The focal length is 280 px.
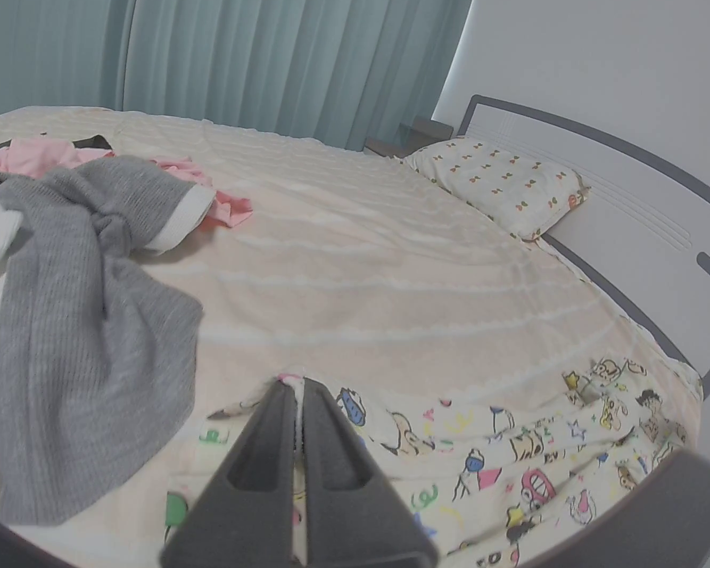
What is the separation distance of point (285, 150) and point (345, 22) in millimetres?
865

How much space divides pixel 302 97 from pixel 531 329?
1340 millimetres

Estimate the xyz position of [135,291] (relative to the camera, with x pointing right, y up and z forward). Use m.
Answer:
(-0.163, -0.011, 0.167)

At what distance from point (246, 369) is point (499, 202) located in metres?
0.901

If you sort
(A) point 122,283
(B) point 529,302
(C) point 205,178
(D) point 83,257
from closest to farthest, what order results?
(D) point 83,257
(A) point 122,283
(C) point 205,178
(B) point 529,302

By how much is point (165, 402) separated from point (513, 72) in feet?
5.243

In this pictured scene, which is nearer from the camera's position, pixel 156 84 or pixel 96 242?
pixel 96 242

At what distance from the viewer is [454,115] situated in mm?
1359

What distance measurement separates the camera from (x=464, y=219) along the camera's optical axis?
0.728 metres

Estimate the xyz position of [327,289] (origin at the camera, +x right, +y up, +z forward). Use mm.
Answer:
(-30, -6, 297)

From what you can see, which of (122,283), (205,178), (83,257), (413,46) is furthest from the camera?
(413,46)

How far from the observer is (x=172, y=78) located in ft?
2.727

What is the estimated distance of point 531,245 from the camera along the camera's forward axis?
80.9 centimetres

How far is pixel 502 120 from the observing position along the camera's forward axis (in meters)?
1.089

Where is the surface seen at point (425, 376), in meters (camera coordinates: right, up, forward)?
(0.064, -0.083, 0.248)

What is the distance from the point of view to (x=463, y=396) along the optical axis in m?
0.245

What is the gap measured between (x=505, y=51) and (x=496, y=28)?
16.7cm

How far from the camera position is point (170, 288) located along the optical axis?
18.3 cm

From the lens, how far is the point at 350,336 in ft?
0.829

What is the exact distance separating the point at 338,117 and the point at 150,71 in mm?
968

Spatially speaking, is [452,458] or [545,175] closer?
[452,458]

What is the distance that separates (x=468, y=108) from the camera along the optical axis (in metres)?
1.252

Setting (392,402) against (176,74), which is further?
(176,74)
